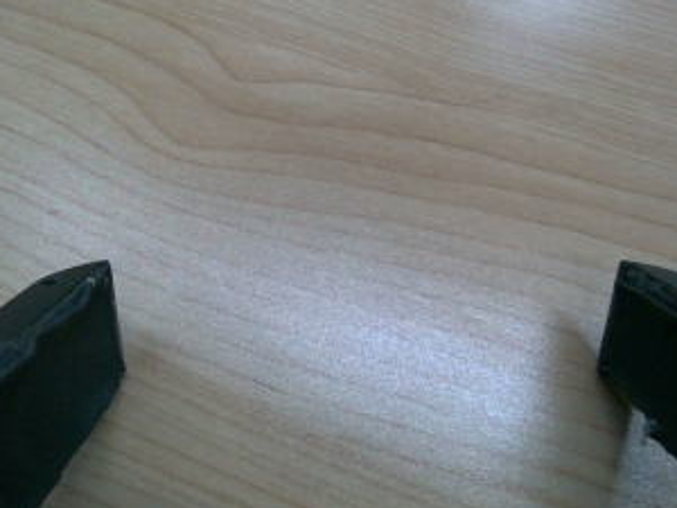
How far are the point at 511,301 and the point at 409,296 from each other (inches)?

Around 0.8 in, point to point.

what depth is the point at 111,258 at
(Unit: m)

The depth is 0.106 m.

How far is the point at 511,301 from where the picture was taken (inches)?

4.1 in, roughly.

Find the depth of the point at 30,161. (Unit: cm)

I'd say 11.6 cm.

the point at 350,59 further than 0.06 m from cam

Yep.

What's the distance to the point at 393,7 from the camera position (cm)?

It's about 14.3 cm away.

